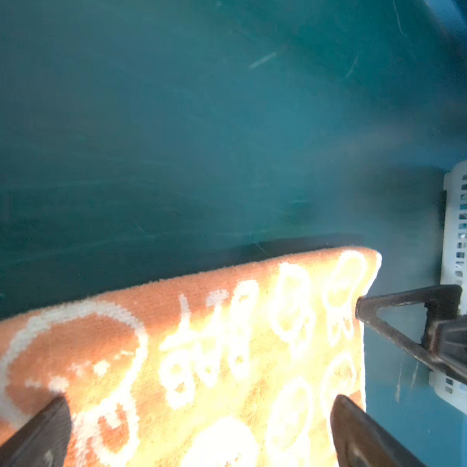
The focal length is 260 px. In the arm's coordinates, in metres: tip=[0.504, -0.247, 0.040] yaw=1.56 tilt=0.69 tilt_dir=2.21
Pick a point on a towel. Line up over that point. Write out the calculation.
Towel: at (200, 368)
Spot straight below the gripper: (168, 368)
Gap right in the image ≈ 0.017 m
Gap up in the image ≈ -0.005 m
Image right, in the arm's axes = (cos(yaw), sin(yaw)) = (cos(1.56), sin(1.56)) = (0.011, 1.000)
Image up, in the arm's axes = (-sin(yaw), cos(yaw)) = (-1.000, 0.011)
Move = gap right * image right + gap up * image up = 0.017 * (0.011, 1.000) + (-0.005) * (-1.000, 0.011) = (0.005, 0.017) m
Goal = tip + move = (0.504, -0.247) + (0.005, 0.017) = (0.509, -0.230) m
Length of the move = sqrt(0.005^2 + 0.017^2) = 0.018 m
Already lined up (within 0.02 m)? 0.018 < 0.02, so yes
